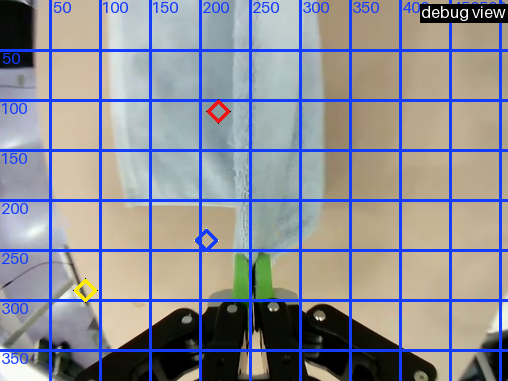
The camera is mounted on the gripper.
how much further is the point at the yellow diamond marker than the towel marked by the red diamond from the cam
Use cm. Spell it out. Thirteen centimetres.
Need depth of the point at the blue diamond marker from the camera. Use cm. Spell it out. Twenty-nine centimetres.
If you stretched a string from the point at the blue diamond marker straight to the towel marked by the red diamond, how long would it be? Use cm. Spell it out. Thirteen centimetres.
